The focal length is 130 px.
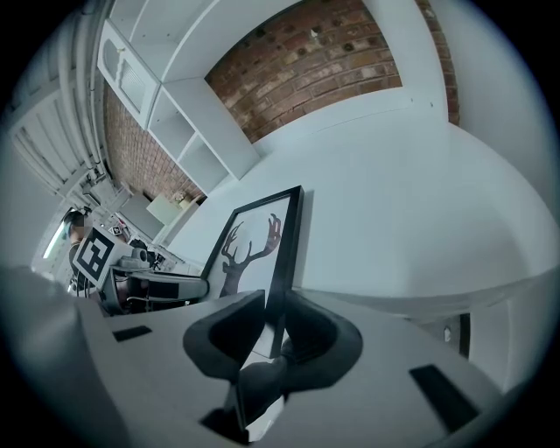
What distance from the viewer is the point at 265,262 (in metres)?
0.14

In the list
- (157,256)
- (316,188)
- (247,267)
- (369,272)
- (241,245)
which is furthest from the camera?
(157,256)

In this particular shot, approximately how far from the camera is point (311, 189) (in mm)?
214

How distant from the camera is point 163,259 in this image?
2.76m

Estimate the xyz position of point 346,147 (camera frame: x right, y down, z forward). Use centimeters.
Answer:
(15.4, -17.7, 25.1)

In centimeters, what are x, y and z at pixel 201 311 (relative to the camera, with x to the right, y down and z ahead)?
(-4.4, 5.0, 6.2)

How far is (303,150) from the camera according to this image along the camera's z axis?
0.37 meters

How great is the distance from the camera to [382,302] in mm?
88

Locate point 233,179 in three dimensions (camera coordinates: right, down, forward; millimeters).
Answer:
(-209, -218, 588)

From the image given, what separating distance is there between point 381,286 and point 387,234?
1.97 inches

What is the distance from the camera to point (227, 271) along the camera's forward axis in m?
0.15

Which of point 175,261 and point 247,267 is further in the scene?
point 175,261

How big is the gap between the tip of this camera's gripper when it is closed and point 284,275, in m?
0.02

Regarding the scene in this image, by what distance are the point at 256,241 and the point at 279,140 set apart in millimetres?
576

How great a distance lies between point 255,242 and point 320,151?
0.29 metres

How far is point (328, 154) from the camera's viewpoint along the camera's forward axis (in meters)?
0.27

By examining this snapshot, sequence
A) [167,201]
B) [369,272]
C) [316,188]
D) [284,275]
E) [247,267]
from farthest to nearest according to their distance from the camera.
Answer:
[167,201] → [316,188] → [247,267] → [284,275] → [369,272]

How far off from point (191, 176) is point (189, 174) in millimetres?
13

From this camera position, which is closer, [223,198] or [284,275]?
[284,275]

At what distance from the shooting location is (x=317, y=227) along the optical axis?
0.513 ft

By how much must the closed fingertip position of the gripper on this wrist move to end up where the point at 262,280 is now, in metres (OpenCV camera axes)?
(-0.009, 0.002, 0.021)

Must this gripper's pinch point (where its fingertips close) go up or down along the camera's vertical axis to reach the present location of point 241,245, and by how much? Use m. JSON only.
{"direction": "up", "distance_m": 0.028}

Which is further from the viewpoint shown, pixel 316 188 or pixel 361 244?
pixel 316 188

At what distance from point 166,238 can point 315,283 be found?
1.26m

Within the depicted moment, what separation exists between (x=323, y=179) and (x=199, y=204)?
4.445 ft

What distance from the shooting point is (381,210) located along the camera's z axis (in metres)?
0.12

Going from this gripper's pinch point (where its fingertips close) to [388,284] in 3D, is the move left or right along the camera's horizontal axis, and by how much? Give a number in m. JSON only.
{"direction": "right", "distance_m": 0.095}
